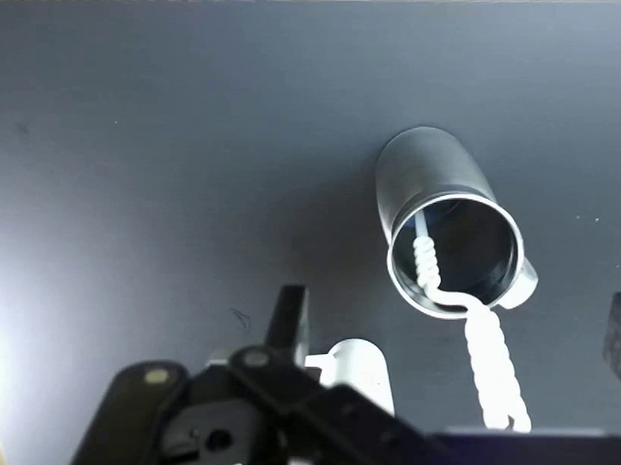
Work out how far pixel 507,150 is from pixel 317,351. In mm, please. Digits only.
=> 305
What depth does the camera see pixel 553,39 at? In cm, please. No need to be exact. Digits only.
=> 51
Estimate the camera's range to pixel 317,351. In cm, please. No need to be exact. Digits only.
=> 64
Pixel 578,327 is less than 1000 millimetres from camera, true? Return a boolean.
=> True
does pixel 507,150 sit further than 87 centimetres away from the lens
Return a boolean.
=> False
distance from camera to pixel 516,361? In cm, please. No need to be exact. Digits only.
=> 62
